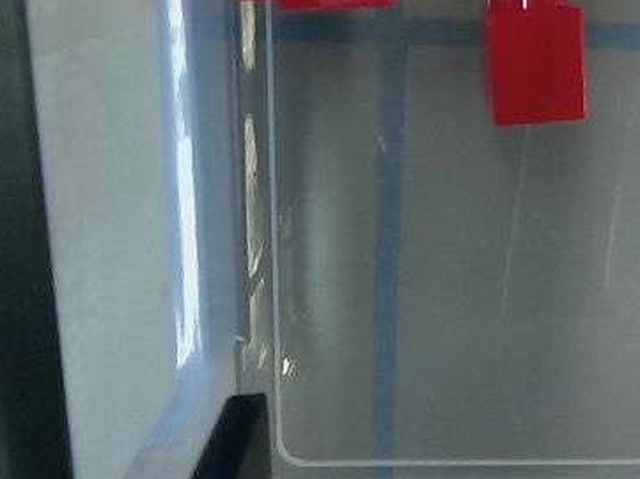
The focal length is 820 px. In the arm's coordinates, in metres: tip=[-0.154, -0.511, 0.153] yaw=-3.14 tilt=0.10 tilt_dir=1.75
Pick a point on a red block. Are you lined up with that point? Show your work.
Red block: pixel (534, 32)
Going straight down, the gripper lands at: (431, 192)
Offset right in the image ≈ 0.032 m
Offset up in the image ≈ 0.064 m
Image right, in the arm's axes = (cos(yaw), sin(yaw)) = (cos(-3.14), sin(-3.14)) = (-1.000, -0.002)
Image up, in the arm's axes = (-sin(yaw), cos(yaw)) = (0.002, -1.000)
Move = offset right × image right + offset up × image up = 0.032 × (-1.000, -0.002) + 0.064 × (0.002, -1.000) = (-0.032, -0.064) m
Target = tip + move = (-0.154, -0.511) + (-0.032, -0.064) = (-0.186, -0.575) m
Length of the move = √((-0.032)² + (-0.064)²) = 0.072 m
Lined up (within 0.02 m)? 0.072 ≥ 0.02, so no
